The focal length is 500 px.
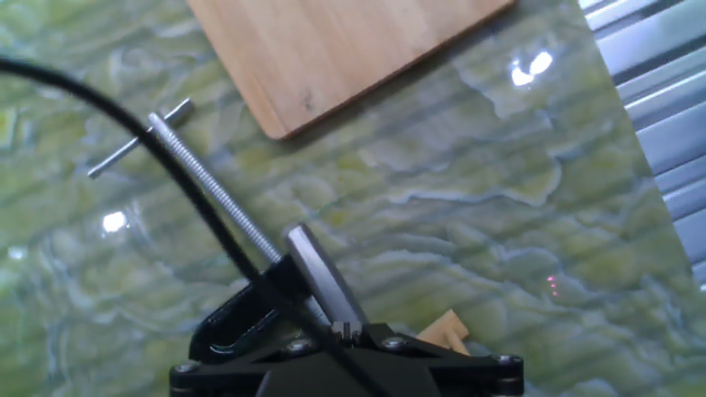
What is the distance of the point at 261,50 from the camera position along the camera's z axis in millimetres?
402

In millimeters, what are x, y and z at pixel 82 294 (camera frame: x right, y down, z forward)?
(-236, 87, 431)

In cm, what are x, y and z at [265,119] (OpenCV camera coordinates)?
(-7.4, -6.0, 40.4)

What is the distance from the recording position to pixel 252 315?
40.5cm

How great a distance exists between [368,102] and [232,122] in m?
0.12

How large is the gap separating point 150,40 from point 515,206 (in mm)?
336

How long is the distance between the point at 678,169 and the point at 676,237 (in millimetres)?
55

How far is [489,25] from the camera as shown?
407 mm

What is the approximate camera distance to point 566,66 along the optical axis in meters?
0.41

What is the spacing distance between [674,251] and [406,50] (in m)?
0.27

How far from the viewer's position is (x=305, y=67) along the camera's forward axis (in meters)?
0.40

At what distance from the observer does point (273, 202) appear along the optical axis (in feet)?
1.38

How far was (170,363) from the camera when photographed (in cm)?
42.9

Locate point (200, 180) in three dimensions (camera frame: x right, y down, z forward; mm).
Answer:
(-131, -11, 418)

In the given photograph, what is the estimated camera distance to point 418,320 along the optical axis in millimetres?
416

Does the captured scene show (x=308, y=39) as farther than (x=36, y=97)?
No

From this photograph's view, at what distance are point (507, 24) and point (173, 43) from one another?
278 mm

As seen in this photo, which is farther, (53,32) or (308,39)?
(53,32)

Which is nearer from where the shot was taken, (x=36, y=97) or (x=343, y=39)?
(x=343, y=39)

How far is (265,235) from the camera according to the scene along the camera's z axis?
420 mm

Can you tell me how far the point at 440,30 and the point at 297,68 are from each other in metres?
0.12
